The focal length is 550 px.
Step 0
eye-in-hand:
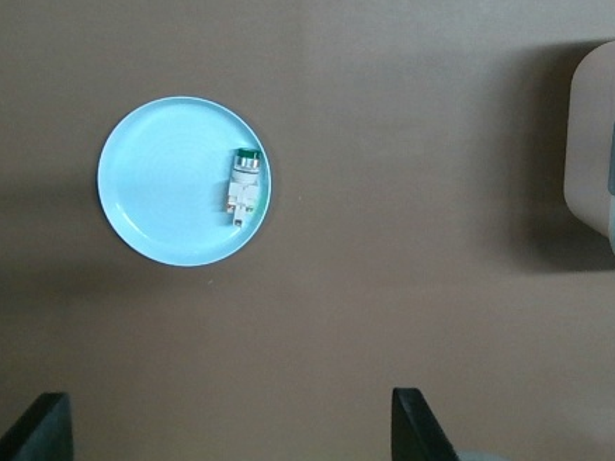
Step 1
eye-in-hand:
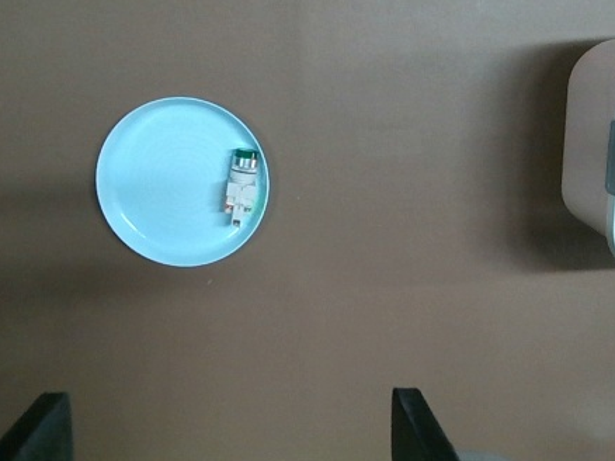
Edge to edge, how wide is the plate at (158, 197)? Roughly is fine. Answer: 7 inches
